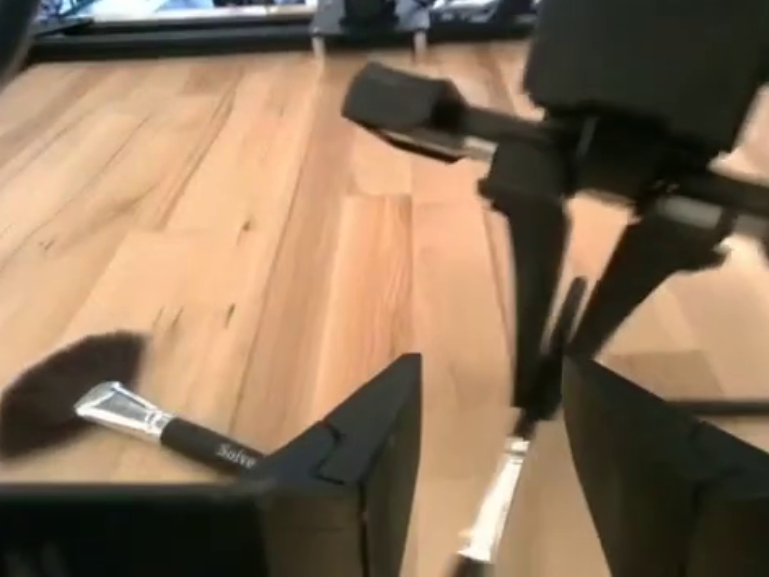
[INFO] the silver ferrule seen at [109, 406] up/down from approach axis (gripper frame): down: 0.065 m
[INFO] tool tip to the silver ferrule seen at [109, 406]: 0.188 m
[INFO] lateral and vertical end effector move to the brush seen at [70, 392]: left: 0.176 m and down: 0.066 m
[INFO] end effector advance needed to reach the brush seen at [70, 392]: 0.103 m
